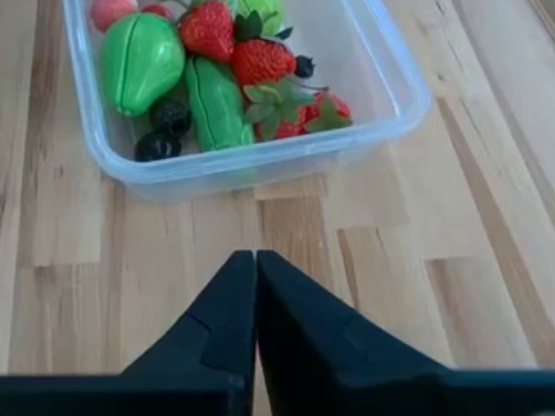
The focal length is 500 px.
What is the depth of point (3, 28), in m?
0.34
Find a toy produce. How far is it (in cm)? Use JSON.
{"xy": [214, 45], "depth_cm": 28.6}
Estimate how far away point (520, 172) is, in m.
0.32
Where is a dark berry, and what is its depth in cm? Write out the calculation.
Position in the image: (158, 147)
Edge pixels: (136, 146), (181, 146)
Size in the image = 181 − 136 = 45 px
Physical size ≈ 2.6 cm
Distance from the camera = focal length × physical size ÷ size in the image = 500 × 2.6 ÷ 45 = 28.9 cm
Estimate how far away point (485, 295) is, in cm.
27.6
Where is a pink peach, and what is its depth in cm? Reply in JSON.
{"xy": [113, 3], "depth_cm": 29.9}
